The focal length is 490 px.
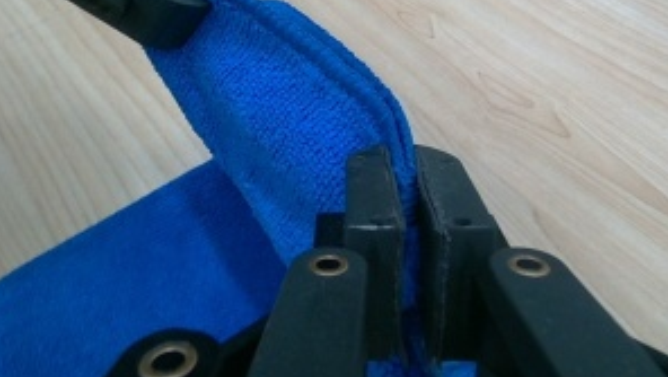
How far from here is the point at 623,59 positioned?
276 mm

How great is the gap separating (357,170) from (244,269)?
12.7 cm

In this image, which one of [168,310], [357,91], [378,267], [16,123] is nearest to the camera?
[378,267]

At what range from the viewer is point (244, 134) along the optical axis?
117mm

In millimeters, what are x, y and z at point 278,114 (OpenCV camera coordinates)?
(-13, -17, 112)

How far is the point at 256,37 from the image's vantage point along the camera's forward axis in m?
0.12

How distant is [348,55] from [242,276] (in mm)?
120

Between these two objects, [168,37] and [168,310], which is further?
[168,310]

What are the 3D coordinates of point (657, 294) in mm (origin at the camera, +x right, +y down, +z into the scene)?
(137, 45, 204)

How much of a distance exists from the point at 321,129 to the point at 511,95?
192 mm

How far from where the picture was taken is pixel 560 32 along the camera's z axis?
290 mm

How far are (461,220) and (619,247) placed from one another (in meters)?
0.18

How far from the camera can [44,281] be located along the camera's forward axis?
0.21 metres

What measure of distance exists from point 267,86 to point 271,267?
0.10 m

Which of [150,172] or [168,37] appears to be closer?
[168,37]

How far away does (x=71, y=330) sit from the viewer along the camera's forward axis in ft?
0.65

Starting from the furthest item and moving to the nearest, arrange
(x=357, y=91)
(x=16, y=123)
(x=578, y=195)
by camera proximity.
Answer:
(x=16, y=123) → (x=578, y=195) → (x=357, y=91)

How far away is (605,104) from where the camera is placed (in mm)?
259

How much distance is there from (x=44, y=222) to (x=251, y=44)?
0.17m

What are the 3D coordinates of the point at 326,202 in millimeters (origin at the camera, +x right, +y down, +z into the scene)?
(-1, 3, 99)

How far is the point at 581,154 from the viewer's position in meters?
0.24

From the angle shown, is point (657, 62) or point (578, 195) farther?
point (657, 62)

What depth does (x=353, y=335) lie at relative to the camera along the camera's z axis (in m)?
0.06
